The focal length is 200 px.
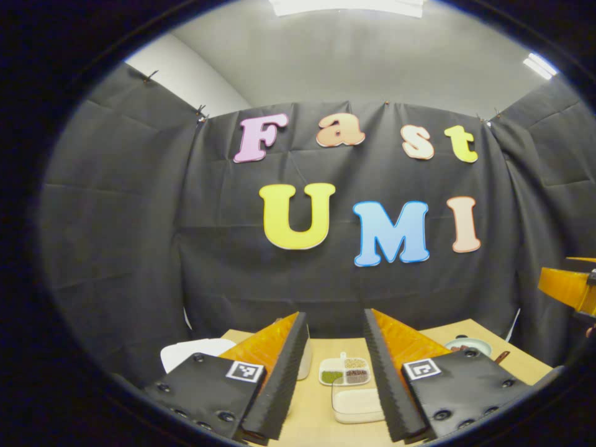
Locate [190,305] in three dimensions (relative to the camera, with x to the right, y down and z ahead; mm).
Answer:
(-646, 522, 942)

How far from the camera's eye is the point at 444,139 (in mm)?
789

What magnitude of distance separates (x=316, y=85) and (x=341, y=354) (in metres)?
2.822

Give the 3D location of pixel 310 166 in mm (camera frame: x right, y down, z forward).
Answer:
(52, -316, 923)

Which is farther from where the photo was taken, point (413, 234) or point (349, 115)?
point (349, 115)

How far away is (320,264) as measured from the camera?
0.869m

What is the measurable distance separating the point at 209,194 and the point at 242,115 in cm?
58.7

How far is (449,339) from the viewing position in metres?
0.514

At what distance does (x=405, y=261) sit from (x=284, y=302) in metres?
0.605

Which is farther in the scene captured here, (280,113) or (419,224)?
(280,113)

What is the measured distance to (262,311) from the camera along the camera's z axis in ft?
2.921

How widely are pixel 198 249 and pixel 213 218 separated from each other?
0.206 meters

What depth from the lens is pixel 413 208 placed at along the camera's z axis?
789 millimetres

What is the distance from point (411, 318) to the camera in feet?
2.431

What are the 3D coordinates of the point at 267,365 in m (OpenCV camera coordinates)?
(-0.020, 0.082, 0.077)

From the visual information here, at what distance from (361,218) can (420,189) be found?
1.135ft

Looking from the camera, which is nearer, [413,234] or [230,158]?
[413,234]

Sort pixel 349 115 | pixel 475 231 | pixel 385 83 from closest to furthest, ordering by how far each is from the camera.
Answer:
1. pixel 475 231
2. pixel 349 115
3. pixel 385 83

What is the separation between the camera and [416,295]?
0.748 metres

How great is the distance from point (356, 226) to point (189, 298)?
1017 mm

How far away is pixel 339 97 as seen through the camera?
202.0 cm

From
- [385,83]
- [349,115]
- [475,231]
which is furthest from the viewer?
[385,83]

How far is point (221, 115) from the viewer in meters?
1.068
